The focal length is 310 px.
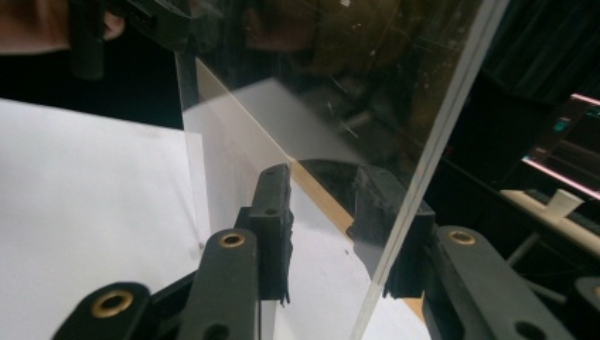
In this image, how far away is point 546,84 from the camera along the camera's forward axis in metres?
1.828

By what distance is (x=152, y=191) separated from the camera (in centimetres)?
42.4

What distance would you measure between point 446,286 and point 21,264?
0.346 meters

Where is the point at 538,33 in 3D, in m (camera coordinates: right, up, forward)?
(1.438, 0.820, 1.837)

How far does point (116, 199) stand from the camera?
0.384 meters

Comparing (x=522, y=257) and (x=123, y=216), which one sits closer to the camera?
(x=123, y=216)

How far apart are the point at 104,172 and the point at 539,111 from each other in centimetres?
188.0

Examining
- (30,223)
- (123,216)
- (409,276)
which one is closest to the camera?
(409,276)

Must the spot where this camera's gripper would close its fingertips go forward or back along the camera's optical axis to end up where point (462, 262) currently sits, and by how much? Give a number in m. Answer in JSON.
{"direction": "back", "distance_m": 0.050}

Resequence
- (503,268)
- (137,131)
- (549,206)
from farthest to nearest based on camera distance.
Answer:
(549,206)
(137,131)
(503,268)

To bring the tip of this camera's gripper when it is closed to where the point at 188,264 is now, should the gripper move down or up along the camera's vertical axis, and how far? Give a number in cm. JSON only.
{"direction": "down", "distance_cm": 10.0}

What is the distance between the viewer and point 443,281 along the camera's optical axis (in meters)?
0.065

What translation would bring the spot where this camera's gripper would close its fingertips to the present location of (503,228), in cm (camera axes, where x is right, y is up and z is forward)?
(102.2, -29.2, 143.4)

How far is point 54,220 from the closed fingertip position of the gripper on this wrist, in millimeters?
339

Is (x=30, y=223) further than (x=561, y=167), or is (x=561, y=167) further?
(x=561, y=167)

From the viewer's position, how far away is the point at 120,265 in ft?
1.006

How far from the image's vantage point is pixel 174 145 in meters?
0.559

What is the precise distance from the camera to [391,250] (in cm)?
7.3

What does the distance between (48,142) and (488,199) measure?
114.6 cm

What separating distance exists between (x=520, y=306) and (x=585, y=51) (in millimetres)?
2394

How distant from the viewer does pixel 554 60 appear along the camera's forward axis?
180.8cm

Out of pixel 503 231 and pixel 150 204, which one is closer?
pixel 150 204

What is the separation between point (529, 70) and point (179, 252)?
226.7 cm

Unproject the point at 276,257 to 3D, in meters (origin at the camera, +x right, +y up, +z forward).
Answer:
(-0.006, -0.022, 0.078)

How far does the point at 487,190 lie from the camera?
40.09 inches

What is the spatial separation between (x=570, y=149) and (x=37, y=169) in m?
1.726

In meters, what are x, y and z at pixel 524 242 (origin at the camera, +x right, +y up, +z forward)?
(1.027, -0.334, 1.394)
